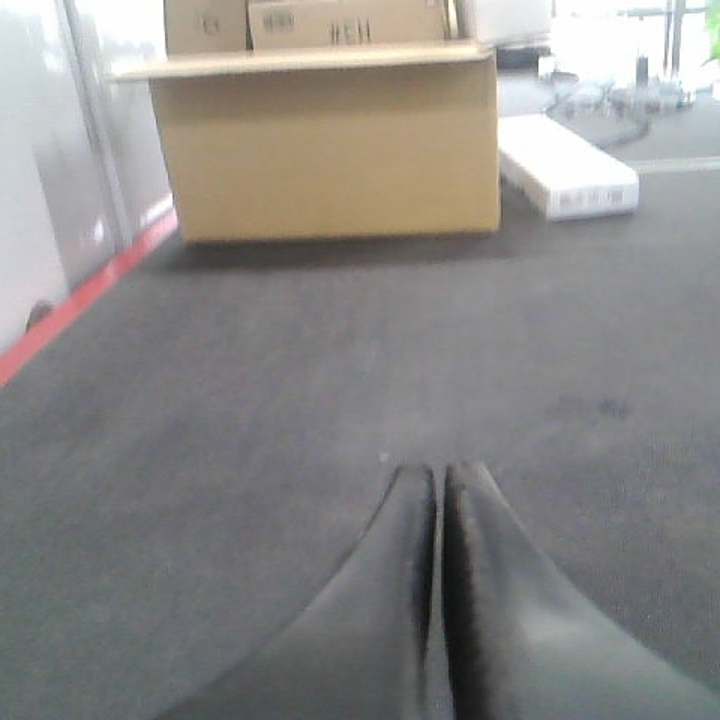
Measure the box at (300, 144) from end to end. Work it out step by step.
True size ≈ 44.6 cm
Edges: (164, 150), (495, 136)
Size in the image = √((495 − 164)² + (150 − 136)²) = 331 px
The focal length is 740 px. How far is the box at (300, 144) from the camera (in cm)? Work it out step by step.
Distance = focal length × true size / size in the image = 740 × 44.6 / 331 = 99.7 cm
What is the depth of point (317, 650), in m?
0.069
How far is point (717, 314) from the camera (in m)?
0.748
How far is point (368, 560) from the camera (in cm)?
8.8
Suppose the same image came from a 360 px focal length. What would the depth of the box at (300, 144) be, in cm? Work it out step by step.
Distance = focal length × true size / size in the image = 360 × 44.6 / 331 = 48.5 cm
